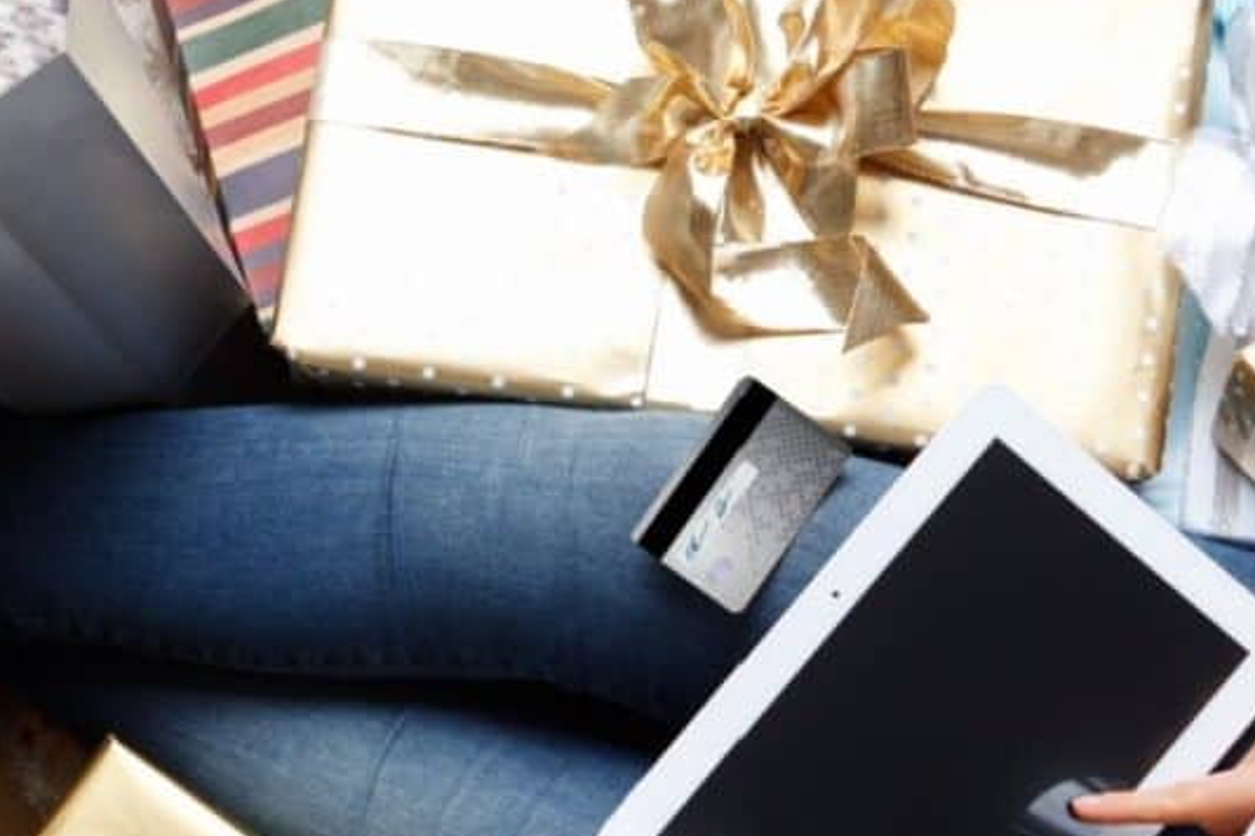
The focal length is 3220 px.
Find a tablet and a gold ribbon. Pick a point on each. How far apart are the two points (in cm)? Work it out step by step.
Tablet: pixel (960, 736), depth ~ 129.8 cm
Gold ribbon: pixel (760, 135), depth ~ 134.1 cm
Offset in the image plane ~ 26.2 cm
Depth offset = 134.1 - 129.8 = 4.3 cm
Total distance = sqrt(offset in the image plane**2 + depth offset**2) = sqrt(26.2**2 + 4.3**2) = 26.6 cm
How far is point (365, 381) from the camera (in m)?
1.363
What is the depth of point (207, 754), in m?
1.379
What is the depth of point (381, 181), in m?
1.354
